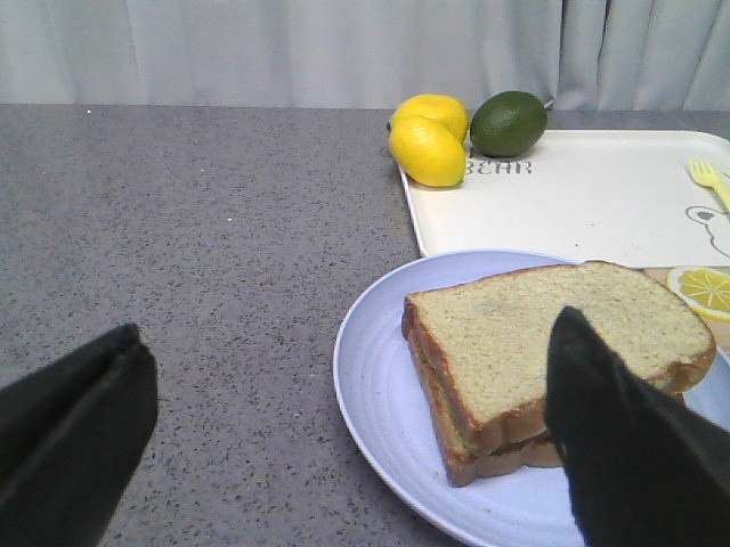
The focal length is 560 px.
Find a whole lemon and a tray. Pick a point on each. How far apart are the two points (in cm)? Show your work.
Whole lemon: pixel (424, 147), depth ≈ 51.3 cm
Tray: pixel (611, 196), depth ≈ 53.6 cm
Offset in the image plane ≈ 18.5 cm
Depth offset = 53.6 − 51.3 = 2.3 cm
Total distance = √(offset in the image plane² + depth offset²) = √(18.5² + 2.3²) = 18.6 cm
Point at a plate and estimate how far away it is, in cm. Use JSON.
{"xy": [518, 509], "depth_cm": 26.9}
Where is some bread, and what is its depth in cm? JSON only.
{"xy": [477, 335], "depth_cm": 30.2}
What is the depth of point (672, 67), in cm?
71.6
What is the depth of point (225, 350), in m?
0.35
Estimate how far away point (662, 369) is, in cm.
27.0
